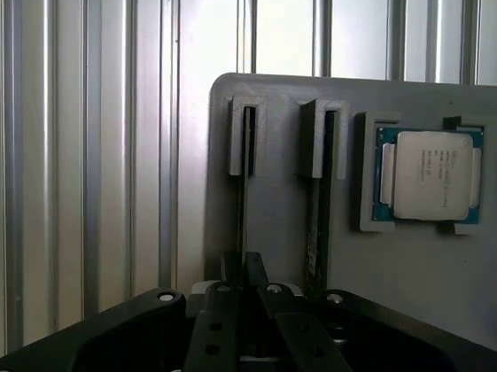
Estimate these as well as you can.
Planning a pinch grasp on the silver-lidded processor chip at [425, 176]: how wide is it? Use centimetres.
About 3.8 cm across.
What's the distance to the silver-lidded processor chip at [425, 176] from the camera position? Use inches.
About 6.4 in from the camera.
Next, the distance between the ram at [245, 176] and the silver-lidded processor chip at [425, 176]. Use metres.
About 0.086 m apart.
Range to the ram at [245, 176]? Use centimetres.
Close to 15.3 cm.
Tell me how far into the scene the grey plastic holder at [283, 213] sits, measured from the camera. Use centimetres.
Estimated at 17.4 cm.
